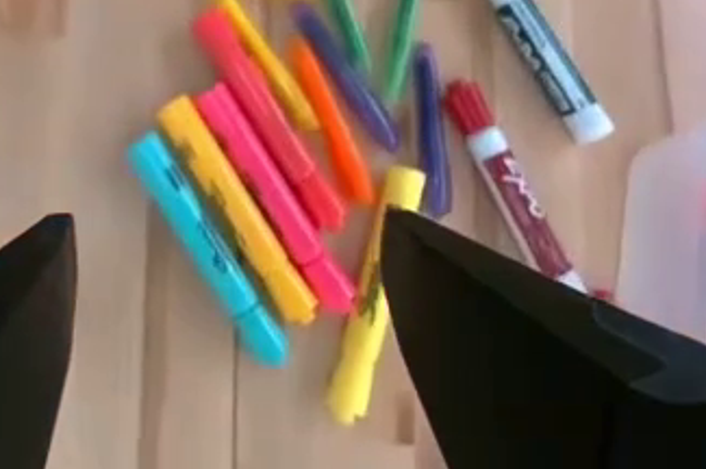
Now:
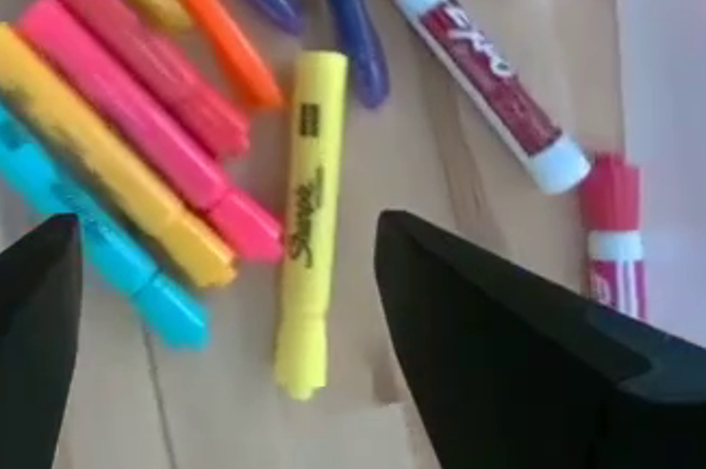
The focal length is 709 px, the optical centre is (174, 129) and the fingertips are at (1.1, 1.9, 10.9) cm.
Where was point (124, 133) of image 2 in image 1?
[256, 196]
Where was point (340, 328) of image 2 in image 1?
[381, 377]
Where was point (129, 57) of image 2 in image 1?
[270, 141]
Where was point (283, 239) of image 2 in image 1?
[355, 300]
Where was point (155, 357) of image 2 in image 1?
[239, 366]
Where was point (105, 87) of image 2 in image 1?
[249, 159]
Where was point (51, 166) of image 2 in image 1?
[198, 208]
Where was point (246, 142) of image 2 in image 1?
[342, 222]
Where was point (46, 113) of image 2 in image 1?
[203, 169]
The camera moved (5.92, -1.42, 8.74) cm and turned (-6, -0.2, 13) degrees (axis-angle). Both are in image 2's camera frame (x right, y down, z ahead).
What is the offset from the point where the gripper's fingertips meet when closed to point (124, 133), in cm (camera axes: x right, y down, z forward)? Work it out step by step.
In image 1: (256, 196)
Lens distortion: small
Without the rotation = (256, 196) rotated by (6, 0.2, -13) degrees = (263, 102)
Parallax in x = 263 - 124 = 139 px
Pixels from centre = 263 - 174 = 89 px
Depth = (focal length × move right - pixels from centre × move ahead) / parallax = (709 × 5.92 - 89 × 8.74) / 139 = (4197.28 - 777.86) / 139 = 3419.42 / 139 = 24.6 cm
Right of the camera = (x - centre x) × depth / focal length = (124 - 174) × 24.6 / 709 = -1.7 cm
Down from the camera = (y - centre y) × depth / focal length = (133 - 129) × 24.6 / 709 = 0.1 cm
Offset = (right, down, depth) - fingertips = (-1.7, 0.1, 24.6) - (1.1, 1.9, 10.9) = (-2.8, -1.8, 13.7) cm
Between the fingers? no
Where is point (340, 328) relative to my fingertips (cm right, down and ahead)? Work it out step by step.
In image 1: (381, 377)
Lens distortion: small
Without the rotation = (381, 377) rotated by (6, 0.2, -13) degrees = (419, 246)
Parallax in y = 246 - 328 = -82 px
Pixels from centre = 246 - 129 = 117 px
Depth = (focal length × move down - pixels from centre × move ahead) / parallax = (709 × (-1.42) - 117 × 8.74) / (-82) = (-1006.78 - 1022.58) / (-82) = -2029.36 / (-82) = 24.7 cm
Right of the camera = (x - centre x) × depth / focal length = (340 - 174) × 24.7 / 709 = 5.8 cm
Down from the camera = (y - centre y) × depth / focal length = (328 - 129) × 24.7 / 709 = 6.9 cm
Offset = (right, down, depth) - fingertips = (5.8, 6.9, 24.7) - (1.1, 1.9, 10.9) = (4.7, 5.0, 13.8) cm
Between the fingers? no
